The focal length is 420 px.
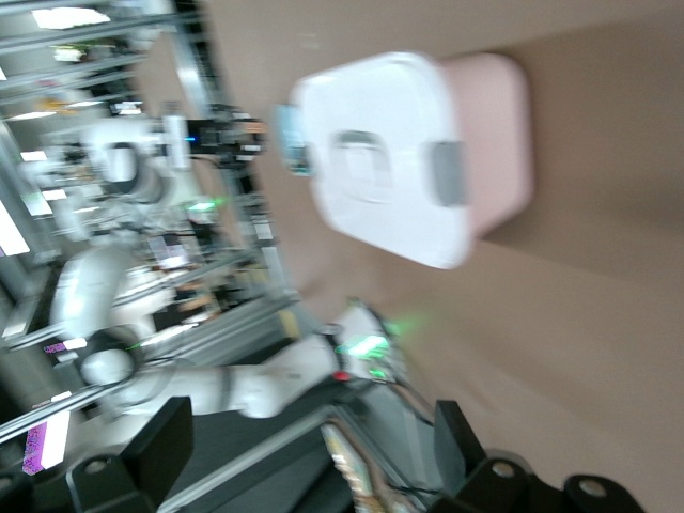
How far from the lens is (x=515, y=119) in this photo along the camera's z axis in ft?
1.508

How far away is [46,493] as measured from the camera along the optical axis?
103mm

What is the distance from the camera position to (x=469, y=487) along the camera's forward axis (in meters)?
0.099

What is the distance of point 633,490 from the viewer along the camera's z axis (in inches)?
21.59

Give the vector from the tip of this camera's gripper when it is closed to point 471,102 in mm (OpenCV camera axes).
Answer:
(137, -215, 246)

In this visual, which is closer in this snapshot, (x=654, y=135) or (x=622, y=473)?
(x=654, y=135)

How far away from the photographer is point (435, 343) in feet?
2.810

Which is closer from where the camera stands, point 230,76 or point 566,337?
point 566,337

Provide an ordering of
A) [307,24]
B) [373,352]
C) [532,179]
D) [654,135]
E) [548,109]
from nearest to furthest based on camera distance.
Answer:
[654,135]
[548,109]
[532,179]
[307,24]
[373,352]

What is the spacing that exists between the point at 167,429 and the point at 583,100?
458 mm

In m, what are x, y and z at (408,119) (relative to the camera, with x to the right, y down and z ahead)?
(0.065, -0.140, 0.416)

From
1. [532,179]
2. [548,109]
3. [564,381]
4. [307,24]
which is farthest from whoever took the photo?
[307,24]

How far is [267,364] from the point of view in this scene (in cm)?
95.2

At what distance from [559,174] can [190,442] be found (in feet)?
1.513

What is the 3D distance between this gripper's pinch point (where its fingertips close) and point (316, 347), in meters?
0.875

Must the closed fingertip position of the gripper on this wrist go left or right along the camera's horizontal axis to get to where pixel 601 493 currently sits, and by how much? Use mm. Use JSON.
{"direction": "right", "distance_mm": 69}

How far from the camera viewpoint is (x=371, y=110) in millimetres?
463

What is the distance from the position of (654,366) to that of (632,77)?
0.305 m

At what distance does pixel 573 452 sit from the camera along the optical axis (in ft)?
2.036

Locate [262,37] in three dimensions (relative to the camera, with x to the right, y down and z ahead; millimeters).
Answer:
(-202, -540, 1007)

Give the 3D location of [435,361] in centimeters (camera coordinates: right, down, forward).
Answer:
(19.5, 22.3, 88.8)

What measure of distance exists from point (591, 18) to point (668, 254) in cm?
23.4

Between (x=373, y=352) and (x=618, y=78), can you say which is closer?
(x=618, y=78)

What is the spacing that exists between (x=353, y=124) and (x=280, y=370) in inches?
24.55

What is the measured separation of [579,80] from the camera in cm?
40.4

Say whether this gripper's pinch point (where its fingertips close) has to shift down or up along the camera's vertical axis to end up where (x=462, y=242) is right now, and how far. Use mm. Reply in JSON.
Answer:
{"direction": "up", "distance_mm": 77}

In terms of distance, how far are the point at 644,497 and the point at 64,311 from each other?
2.990ft
